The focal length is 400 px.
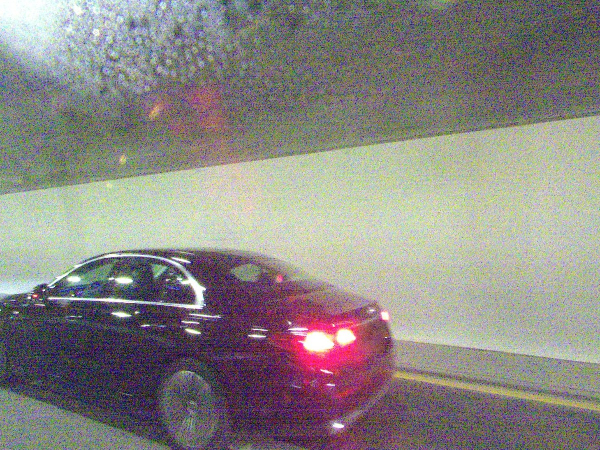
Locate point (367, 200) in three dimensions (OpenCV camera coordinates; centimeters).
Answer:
(111, -39, 684)

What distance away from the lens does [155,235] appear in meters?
9.17

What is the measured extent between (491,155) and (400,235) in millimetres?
1683

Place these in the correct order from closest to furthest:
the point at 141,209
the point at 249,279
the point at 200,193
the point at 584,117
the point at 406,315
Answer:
the point at 249,279 < the point at 584,117 < the point at 406,315 < the point at 200,193 < the point at 141,209

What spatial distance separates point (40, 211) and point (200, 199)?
6.10m

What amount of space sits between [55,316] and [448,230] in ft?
17.5

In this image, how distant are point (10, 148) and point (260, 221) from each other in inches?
320

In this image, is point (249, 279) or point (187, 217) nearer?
point (249, 279)

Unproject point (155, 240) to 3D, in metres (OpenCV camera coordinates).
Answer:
(-3.38, 0.34, 9.17)

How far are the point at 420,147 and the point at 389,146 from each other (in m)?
0.46

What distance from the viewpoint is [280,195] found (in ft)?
24.8

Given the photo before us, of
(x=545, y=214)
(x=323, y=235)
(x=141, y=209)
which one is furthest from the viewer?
(x=141, y=209)

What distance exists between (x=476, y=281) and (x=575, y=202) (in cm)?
157

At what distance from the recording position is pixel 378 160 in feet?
21.8

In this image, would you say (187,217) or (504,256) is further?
(187,217)

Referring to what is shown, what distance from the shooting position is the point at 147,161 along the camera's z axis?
349 inches

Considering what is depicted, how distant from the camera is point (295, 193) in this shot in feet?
24.4

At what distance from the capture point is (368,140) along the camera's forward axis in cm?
665

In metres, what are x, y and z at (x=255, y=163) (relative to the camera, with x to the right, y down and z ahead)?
(-0.86, -1.12, 7.67)

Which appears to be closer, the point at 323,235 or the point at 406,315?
the point at 406,315

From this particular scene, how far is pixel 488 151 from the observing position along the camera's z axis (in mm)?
5974

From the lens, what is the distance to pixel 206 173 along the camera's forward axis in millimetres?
8258

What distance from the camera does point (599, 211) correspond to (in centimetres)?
553
